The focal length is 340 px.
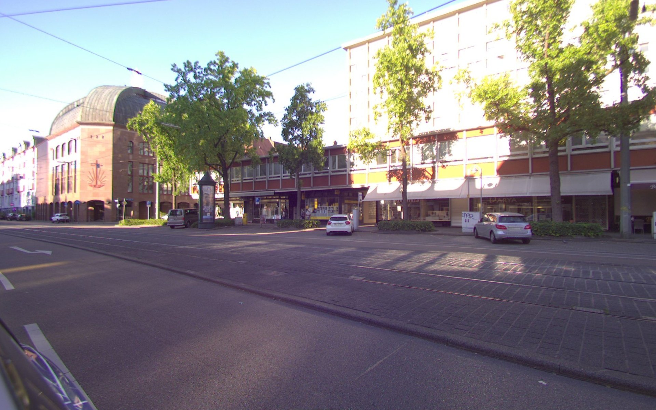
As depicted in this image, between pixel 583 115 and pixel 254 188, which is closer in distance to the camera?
pixel 583 115

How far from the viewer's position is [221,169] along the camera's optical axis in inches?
1488

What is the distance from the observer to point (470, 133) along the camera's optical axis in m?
26.8

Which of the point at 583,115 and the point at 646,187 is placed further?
the point at 646,187

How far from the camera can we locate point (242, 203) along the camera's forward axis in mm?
47179

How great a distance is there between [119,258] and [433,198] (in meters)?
22.8

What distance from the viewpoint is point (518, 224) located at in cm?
1683

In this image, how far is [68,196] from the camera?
197ft

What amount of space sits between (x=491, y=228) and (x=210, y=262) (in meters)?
14.7

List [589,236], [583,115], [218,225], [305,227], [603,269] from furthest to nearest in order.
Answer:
[218,225] → [305,227] → [589,236] → [583,115] → [603,269]

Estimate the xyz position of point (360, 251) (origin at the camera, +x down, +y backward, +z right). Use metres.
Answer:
(1.66, -12.25, 1.34)

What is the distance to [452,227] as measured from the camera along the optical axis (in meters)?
29.5

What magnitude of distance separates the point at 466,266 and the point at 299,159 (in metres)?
23.3

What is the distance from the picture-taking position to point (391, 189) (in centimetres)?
3093

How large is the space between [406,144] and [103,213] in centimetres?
6012

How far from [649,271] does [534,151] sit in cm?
1879

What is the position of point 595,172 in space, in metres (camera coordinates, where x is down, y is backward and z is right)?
(-2.00, -22.16, 17.73)

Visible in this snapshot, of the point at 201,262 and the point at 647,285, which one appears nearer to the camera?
the point at 647,285

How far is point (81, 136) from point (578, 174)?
67104 millimetres

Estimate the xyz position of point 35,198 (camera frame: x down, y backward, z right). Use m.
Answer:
(-1.13, -74.80, -63.13)

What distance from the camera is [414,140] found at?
97.5 feet

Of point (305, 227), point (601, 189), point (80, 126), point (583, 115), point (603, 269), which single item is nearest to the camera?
point (603, 269)

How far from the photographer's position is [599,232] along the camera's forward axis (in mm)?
18232
